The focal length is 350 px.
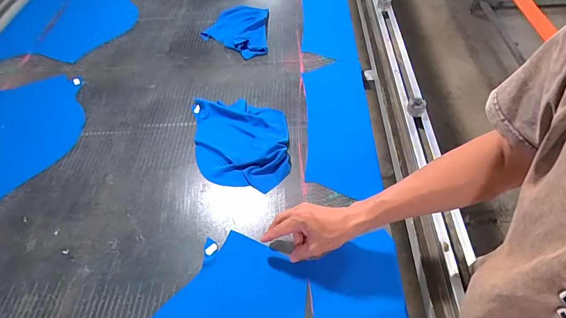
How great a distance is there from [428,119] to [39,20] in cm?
116.3

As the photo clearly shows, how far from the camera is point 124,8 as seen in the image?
1075 millimetres

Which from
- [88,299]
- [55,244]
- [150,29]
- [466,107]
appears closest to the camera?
[88,299]

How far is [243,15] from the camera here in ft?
3.567

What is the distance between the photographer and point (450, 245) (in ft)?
1.866

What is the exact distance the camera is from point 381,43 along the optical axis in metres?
0.960

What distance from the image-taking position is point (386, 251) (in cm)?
59.3

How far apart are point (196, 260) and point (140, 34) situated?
739mm

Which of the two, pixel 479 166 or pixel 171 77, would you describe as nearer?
pixel 479 166

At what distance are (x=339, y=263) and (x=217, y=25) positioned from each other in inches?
31.87

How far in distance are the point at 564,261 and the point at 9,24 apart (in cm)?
139.5

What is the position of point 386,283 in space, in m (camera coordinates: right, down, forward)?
(0.170, 0.204, 0.567)

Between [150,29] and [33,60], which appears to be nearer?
[33,60]

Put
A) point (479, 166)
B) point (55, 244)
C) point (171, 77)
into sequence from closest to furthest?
1. point (479, 166)
2. point (55, 244)
3. point (171, 77)

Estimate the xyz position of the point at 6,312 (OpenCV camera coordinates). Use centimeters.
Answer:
(-44.1, 24.5, 57.7)

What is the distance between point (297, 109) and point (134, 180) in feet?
1.271

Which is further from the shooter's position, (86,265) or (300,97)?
(300,97)

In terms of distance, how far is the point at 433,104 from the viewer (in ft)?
6.231

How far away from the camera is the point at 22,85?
911mm

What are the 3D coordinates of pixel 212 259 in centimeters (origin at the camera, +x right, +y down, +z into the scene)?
(-12.1, 17.4, 60.9)

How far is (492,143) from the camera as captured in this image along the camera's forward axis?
18.13 inches

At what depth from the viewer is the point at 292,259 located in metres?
0.597

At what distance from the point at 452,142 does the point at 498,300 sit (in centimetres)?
160.4
